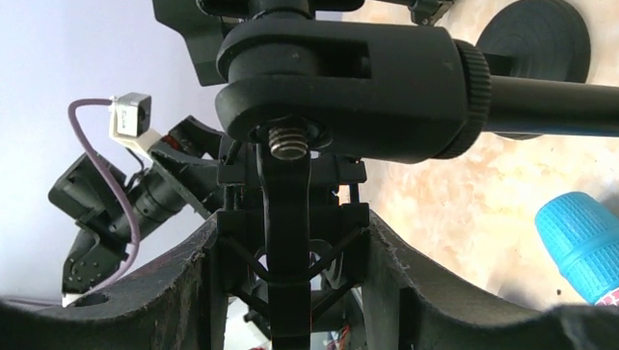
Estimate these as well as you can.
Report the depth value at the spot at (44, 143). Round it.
Roughly 73 centimeters
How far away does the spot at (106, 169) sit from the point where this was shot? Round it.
Roughly 46 centimeters
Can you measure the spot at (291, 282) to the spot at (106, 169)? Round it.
Roughly 41 centimeters
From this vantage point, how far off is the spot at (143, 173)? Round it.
Roughly 49 centimeters
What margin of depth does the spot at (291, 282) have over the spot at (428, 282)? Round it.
Roughly 4 centimeters
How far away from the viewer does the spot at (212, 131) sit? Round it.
Roughly 53 centimeters
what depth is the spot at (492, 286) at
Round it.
Roughly 36 centimeters
